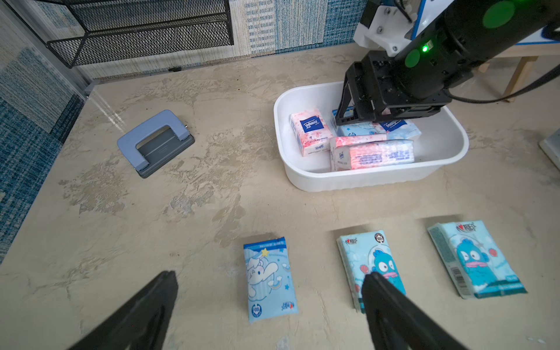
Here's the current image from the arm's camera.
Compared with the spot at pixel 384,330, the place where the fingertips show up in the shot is higher.
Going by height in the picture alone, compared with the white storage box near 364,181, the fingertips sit lower.
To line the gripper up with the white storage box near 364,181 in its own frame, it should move 12.4cm right and 4.3cm down.
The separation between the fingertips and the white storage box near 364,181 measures 20.9cm.
